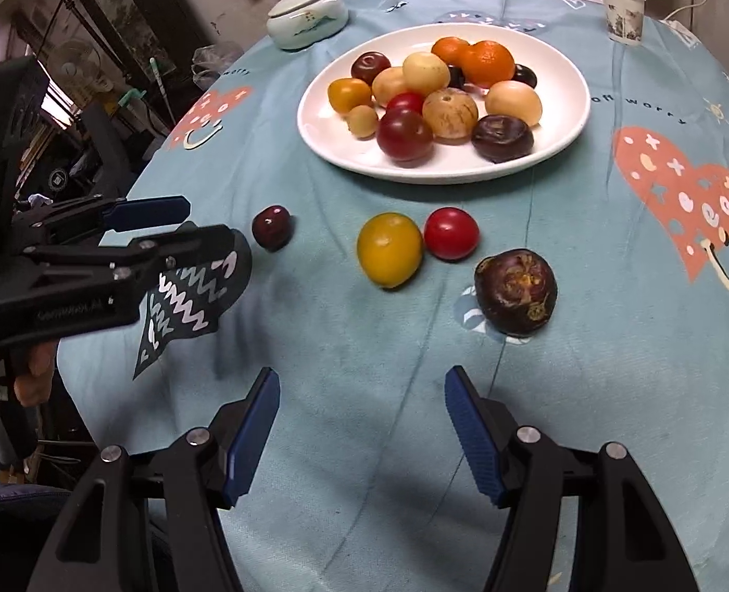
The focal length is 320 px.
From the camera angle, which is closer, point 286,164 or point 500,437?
point 500,437

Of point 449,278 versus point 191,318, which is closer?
point 449,278

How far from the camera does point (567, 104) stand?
0.596 feet

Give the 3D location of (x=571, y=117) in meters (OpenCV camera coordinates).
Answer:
(0.152, -0.130, 0.171)

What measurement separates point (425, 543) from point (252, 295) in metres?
0.194

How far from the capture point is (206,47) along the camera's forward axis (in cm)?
79.4

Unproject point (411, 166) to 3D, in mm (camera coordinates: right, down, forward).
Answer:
(34, -93, 215)

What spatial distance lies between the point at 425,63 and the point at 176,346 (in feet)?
0.956

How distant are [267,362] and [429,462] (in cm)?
11.5

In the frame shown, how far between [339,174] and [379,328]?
12.8cm

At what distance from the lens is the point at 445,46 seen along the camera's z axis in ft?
0.698

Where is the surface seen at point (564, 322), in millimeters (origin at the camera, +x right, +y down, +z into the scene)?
(109, 15, 151)

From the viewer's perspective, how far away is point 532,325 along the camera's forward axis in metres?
0.142

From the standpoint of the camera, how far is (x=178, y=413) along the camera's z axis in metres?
0.202

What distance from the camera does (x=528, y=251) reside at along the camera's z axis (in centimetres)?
15.4

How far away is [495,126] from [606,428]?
0.198 meters

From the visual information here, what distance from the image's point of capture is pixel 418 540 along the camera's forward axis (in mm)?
129

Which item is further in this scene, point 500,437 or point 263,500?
point 263,500

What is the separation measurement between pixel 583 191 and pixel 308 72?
0.349 meters

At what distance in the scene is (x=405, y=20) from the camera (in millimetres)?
342

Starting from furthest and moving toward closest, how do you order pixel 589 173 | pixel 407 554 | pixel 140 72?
pixel 140 72, pixel 589 173, pixel 407 554

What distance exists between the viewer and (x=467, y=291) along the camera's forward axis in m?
0.177

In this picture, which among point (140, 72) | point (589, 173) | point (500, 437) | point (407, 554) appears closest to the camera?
point (500, 437)
